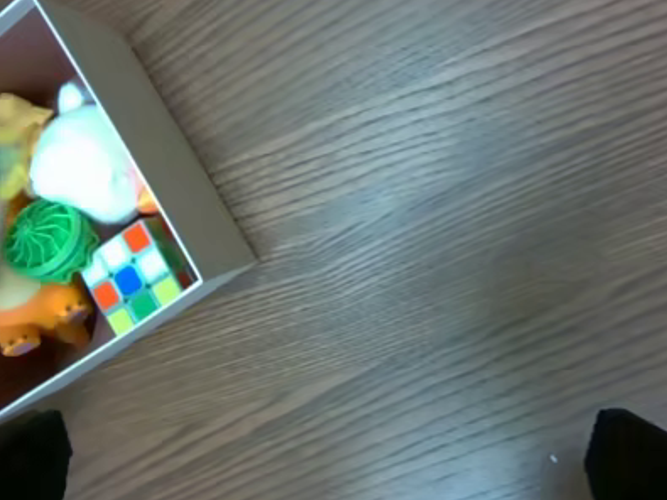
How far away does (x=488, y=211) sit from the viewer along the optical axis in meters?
0.348

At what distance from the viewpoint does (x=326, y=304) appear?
1.230 feet

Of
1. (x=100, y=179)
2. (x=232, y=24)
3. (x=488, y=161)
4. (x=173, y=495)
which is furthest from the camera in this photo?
(x=173, y=495)

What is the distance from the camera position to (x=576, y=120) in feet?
1.090

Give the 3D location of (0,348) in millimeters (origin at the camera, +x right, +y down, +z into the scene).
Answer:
(-233, 69, 376)

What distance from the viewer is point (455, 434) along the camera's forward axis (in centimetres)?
36.6

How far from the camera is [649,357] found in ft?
1.108

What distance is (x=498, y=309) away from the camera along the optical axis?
1.157 ft

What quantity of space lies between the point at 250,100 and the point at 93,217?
0.421 ft

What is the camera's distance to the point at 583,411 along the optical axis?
34.9 cm

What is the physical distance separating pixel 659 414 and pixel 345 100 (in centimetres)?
27.7

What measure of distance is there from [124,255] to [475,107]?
237mm

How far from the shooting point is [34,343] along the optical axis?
0.352m

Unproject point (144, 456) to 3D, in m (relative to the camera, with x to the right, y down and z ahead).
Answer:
(-0.144, 0.158, 0.416)

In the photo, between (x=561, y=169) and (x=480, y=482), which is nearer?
(x=561, y=169)

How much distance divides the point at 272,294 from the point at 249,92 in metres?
0.140

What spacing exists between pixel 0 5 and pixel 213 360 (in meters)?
0.313

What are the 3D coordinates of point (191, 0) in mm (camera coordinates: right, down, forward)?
(-98, -173, 373)

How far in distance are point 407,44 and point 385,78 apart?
25 millimetres

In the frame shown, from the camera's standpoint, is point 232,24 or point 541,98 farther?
point 232,24

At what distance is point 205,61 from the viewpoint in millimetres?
375

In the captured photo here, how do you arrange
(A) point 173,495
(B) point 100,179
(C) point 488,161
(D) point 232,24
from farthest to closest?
(A) point 173,495 > (D) point 232,24 > (C) point 488,161 > (B) point 100,179

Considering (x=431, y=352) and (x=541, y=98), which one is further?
(x=431, y=352)
